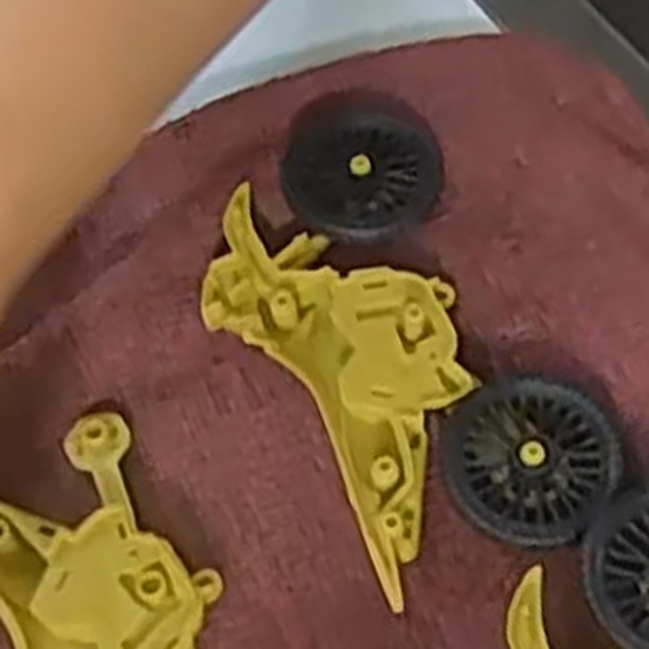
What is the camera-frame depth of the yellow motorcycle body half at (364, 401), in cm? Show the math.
Opposite edges: (241, 185), (403, 611)
Physical size parallel to the image plane ≈ 10.2 cm
Size in pixels = sqrt((403 - 241)^2 + (611 - 185)^2) = 456 px
Focal length ≈ 1230 px
Depth = focal length * physical size / size in pixels = 1230 * 10.2 / 456 = 27.5 cm
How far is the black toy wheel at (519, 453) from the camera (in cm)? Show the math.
Opposite edges: (438, 461), (625, 461)
Physical size parallel to the image plane ≈ 4.0 cm
Size in pixels = 625 - 438 = 187 px
Depth = focal length * physical size / size in pixels = 1230 * 4.0 / 187 = 26.3 cm
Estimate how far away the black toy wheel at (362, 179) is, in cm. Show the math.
Opposite edges: (280, 172), (446, 173)
Physical size parallel to the image plane ≈ 4.1 cm
Size in pixels = sqrt((446 - 280)^2 + (173 - 172)^2) = 166 px
Depth = focal length * physical size / size in pixels = 1230 * 4.1 / 166 = 30.4 cm
